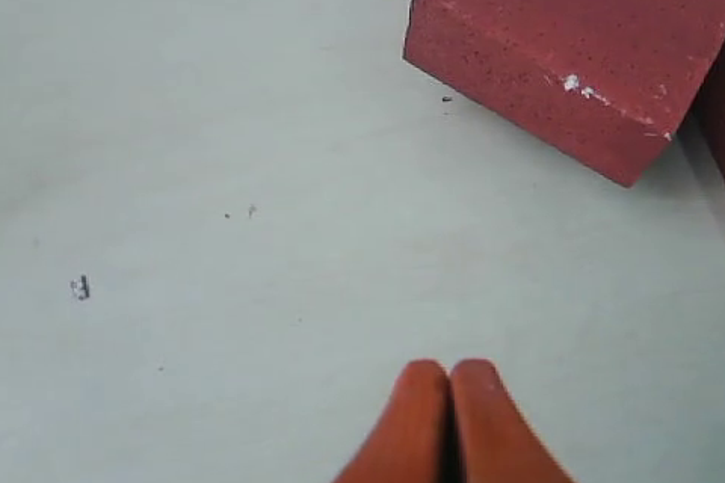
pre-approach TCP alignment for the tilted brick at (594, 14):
right 2.5 inches, up 1.7 inches
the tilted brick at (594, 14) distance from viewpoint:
12.4 inches
